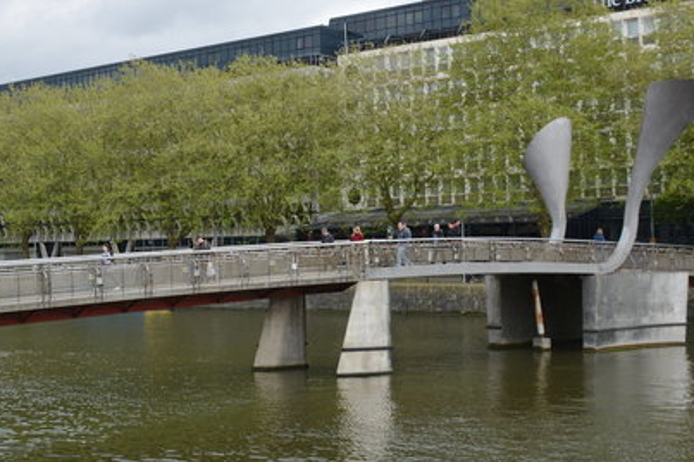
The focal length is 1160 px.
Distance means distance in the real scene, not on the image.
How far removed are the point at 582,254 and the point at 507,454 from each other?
80.9 feet

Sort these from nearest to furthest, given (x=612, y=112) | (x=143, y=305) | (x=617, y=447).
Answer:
(x=617, y=447), (x=143, y=305), (x=612, y=112)

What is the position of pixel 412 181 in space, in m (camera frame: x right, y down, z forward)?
(4.11, -3.10, 73.53)

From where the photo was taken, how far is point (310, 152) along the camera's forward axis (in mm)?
72826

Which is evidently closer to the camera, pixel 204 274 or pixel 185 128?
pixel 204 274

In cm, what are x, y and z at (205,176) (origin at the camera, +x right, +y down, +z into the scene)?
(-899, -345, 7341)

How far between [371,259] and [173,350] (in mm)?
14690

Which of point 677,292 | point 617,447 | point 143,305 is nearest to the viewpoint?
point 617,447

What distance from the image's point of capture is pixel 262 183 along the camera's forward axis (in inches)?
2857

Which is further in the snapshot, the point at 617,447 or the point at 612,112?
the point at 612,112

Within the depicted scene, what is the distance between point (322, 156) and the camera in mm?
71513

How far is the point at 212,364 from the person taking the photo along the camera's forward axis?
47.4 metres

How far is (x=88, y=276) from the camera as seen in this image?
35.4 metres

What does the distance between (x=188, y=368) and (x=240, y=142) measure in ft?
94.2

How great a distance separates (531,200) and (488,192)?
262cm

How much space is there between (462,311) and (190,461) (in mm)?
48495

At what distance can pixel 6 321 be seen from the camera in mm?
34117

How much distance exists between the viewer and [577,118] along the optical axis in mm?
67722

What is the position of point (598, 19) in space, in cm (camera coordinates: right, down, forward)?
(1606, -1352, 7506)

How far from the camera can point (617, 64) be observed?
70304 mm

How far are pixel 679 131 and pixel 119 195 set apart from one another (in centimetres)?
4007

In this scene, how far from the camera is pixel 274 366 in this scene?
44.0 m

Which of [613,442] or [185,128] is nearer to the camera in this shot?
[613,442]
